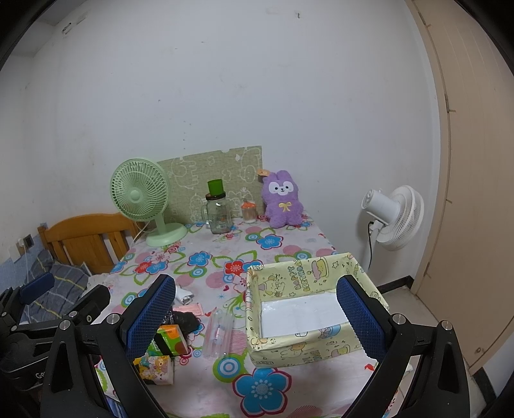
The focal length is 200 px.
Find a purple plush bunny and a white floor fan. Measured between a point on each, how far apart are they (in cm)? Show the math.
Purple plush bunny: at (279, 193), depth: about 69.7 cm
White floor fan: at (397, 213), depth: about 65.3 cm
Offset across the image: about 49.4 cm
Depth offset = 69.7 - 65.3 = 4.4 cm
Total distance = sqrt(offset across the image^2 + depth offset^2) = sqrt(49.4^2 + 4.4^2) = 49.6 cm
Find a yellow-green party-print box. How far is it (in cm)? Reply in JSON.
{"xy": [309, 276], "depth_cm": 34.7}
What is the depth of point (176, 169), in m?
0.743
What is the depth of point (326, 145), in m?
0.743
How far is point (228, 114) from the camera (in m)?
0.676
